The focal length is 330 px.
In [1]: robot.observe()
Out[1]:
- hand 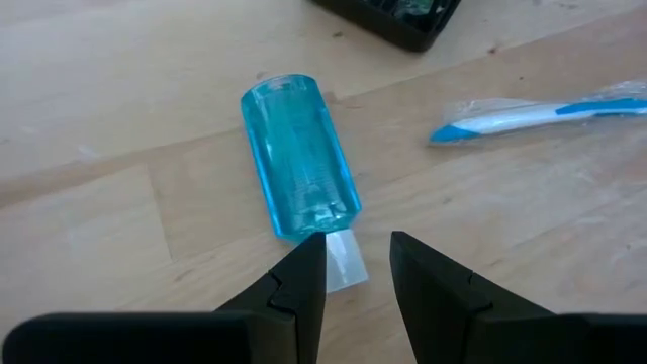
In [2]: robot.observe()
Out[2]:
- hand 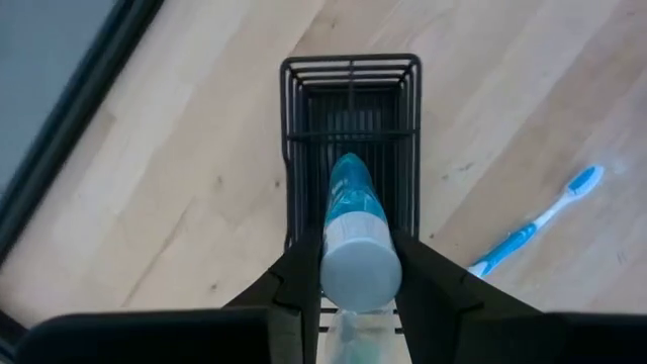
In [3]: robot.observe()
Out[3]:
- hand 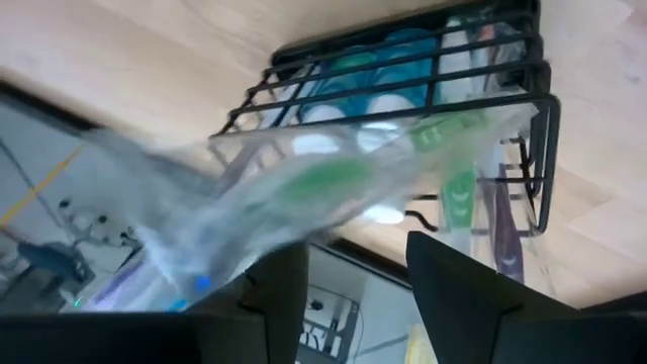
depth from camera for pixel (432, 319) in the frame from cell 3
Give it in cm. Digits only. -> 8.7
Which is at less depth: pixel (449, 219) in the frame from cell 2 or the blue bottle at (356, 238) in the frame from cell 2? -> blue bottle at (356, 238) in the frame from cell 2
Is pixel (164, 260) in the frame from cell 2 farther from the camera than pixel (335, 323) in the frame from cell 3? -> no
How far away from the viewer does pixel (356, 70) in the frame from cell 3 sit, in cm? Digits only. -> 16.3
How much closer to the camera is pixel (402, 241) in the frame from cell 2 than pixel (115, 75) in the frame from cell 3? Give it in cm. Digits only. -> 20.8
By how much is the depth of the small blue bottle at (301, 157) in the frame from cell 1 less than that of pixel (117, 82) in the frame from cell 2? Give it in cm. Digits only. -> 15.0
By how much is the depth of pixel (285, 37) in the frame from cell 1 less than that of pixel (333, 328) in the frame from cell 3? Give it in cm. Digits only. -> 275.1
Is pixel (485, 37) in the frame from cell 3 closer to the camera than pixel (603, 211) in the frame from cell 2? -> yes
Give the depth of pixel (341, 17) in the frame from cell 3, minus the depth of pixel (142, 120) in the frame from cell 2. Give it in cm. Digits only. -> -8.1
